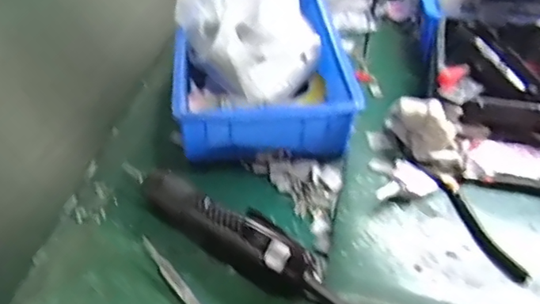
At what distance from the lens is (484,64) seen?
0.620 m

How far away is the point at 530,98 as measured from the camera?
1.989 feet

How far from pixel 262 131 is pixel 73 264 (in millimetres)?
243

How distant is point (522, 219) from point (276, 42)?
317mm

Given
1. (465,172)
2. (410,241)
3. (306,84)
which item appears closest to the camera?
(410,241)

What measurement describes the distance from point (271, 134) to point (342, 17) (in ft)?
0.998

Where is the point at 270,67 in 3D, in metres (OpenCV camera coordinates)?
(-0.002, -0.104, 0.652)

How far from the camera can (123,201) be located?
57.6cm

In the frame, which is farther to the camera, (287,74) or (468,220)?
(287,74)

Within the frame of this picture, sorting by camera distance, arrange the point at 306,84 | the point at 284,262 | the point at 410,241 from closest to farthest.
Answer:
the point at 284,262
the point at 410,241
the point at 306,84

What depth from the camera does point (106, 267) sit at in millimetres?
515

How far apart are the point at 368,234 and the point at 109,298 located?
0.837 feet

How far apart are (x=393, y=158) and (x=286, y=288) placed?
0.207 m

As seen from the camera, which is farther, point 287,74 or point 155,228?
point 287,74

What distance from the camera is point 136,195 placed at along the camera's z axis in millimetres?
578

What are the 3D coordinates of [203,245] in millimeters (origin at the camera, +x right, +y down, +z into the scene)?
(-69, 93, 533)

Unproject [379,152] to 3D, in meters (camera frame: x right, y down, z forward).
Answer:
(0.121, -0.001, 0.641)

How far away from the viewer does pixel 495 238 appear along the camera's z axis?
551mm

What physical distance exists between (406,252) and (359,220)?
5.2 centimetres

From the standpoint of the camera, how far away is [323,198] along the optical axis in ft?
1.918

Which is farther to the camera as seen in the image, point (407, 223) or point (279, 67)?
point (279, 67)

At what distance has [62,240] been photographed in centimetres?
53.3

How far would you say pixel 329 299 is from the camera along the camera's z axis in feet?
1.603
